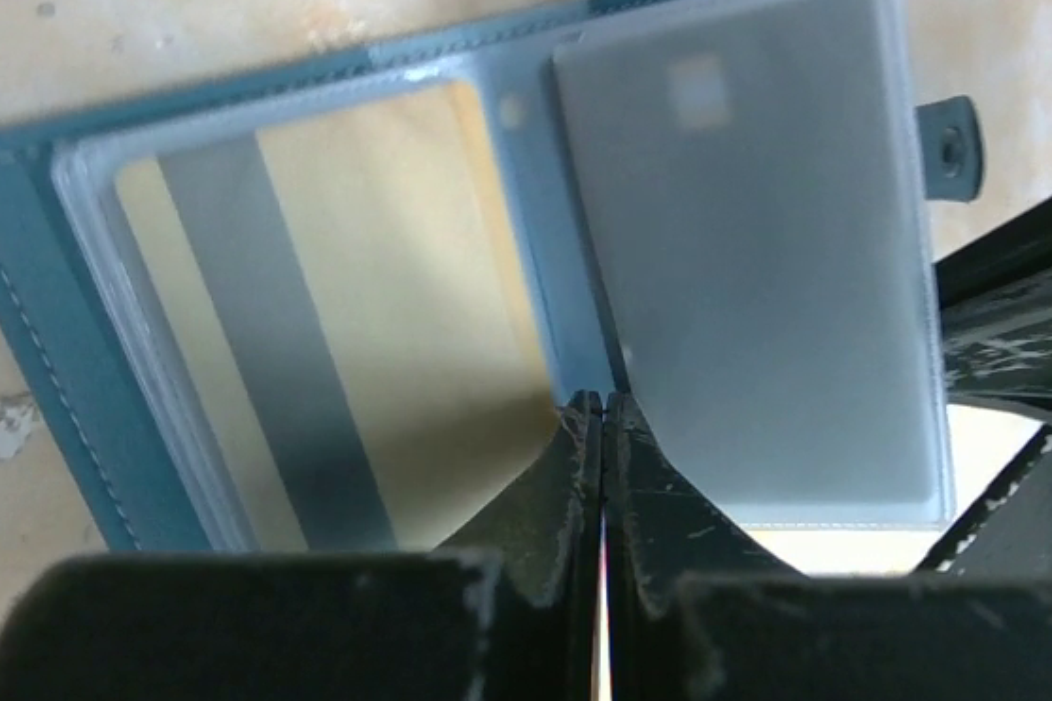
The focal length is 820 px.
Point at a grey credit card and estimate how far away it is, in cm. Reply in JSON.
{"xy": [733, 95], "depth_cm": 12.0}
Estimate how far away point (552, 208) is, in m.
0.144
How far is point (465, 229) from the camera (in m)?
0.138
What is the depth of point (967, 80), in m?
0.221
